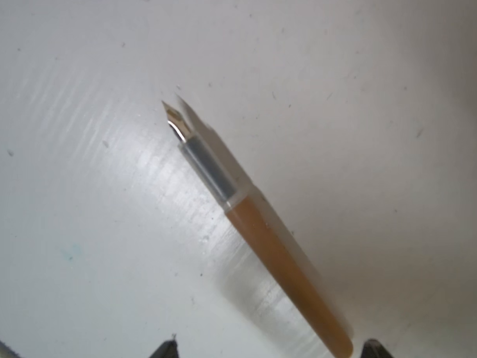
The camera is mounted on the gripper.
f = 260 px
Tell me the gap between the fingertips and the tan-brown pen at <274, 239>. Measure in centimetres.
4.0
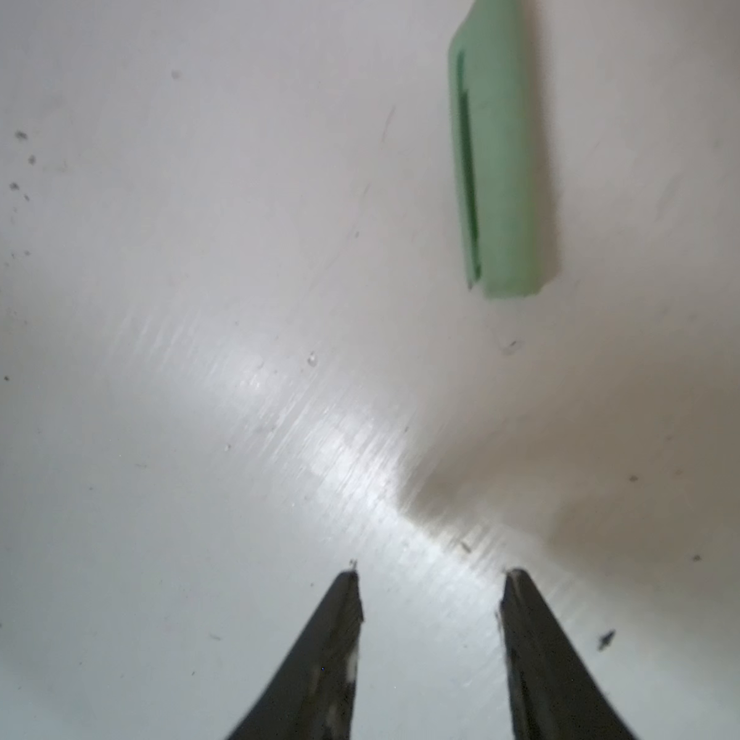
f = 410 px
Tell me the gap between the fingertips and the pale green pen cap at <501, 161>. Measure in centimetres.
9.3
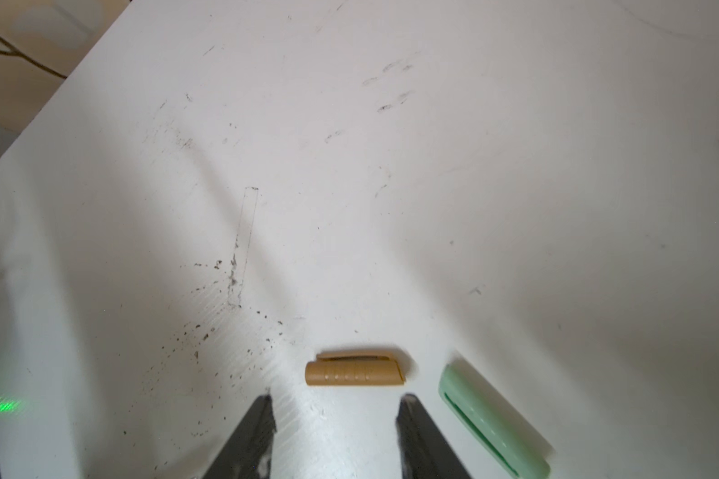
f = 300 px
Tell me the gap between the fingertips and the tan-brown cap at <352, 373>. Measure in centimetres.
8.4
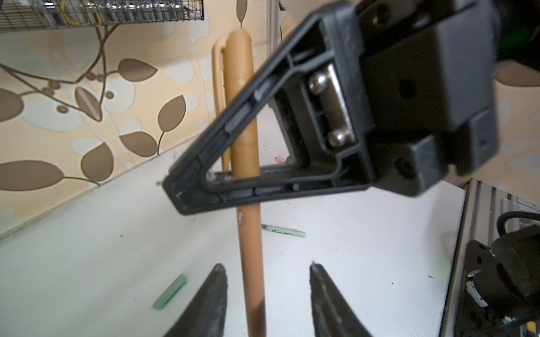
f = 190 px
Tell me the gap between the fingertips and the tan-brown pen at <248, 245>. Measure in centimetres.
2.0
